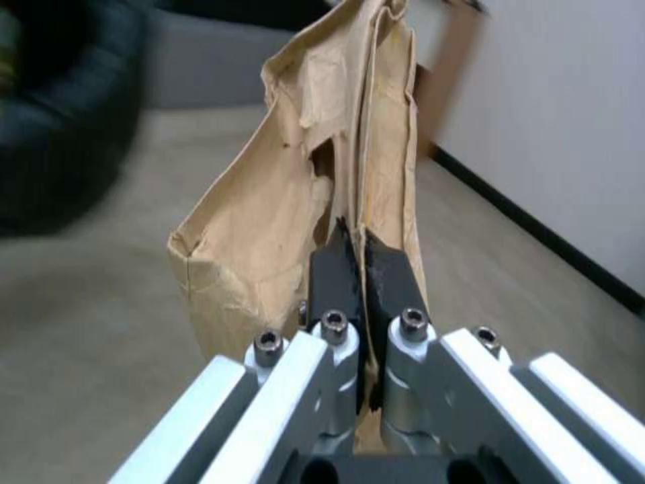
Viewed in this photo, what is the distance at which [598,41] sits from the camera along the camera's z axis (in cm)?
102.5

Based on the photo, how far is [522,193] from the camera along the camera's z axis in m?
1.224

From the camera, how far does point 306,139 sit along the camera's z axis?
0.169m

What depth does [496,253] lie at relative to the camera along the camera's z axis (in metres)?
1.029

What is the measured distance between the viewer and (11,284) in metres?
0.457

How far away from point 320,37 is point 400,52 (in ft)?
0.137

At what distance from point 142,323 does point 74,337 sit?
8.3cm

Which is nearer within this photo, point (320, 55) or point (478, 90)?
point (320, 55)

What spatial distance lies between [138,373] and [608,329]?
1208mm

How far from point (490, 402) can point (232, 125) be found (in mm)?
1019

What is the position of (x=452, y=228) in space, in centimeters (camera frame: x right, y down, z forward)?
(41.0, -3.3, 103.6)

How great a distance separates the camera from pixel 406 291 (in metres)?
0.108

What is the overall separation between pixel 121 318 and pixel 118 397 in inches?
3.93

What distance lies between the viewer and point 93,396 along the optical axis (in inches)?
16.02

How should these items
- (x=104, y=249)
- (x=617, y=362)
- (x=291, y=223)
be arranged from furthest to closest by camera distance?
(x=617, y=362) → (x=104, y=249) → (x=291, y=223)

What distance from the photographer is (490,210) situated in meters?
1.244

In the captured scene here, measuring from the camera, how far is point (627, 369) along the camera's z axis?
85.3 centimetres

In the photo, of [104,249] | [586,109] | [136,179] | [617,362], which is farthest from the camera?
[586,109]

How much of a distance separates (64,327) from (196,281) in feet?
1.372

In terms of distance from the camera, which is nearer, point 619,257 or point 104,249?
point 104,249

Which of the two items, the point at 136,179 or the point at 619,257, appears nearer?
the point at 136,179

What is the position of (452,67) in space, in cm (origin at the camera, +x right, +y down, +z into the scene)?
(50.1, -50.9, 126.5)

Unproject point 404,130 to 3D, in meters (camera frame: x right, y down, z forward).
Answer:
(0.040, -0.041, 0.161)
